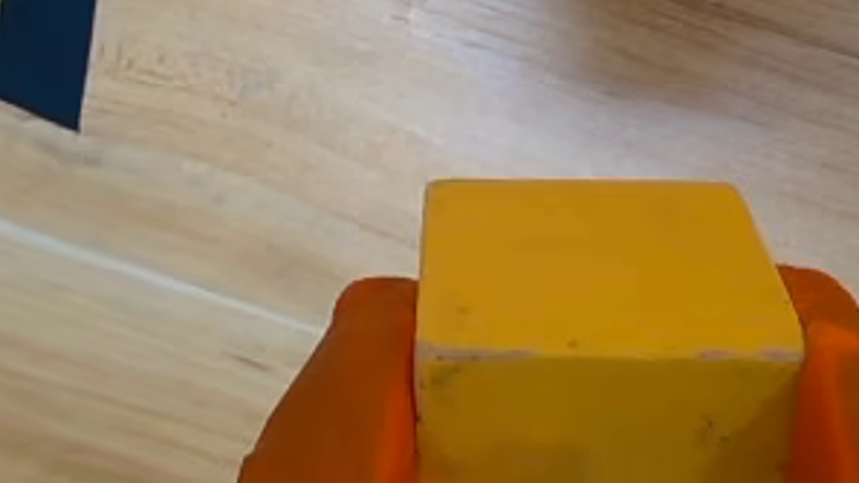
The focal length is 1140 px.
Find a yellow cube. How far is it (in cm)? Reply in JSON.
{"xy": [605, 325], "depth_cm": 12.3}
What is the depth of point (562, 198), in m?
0.14
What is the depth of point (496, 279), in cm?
12.9
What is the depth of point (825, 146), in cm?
21.9
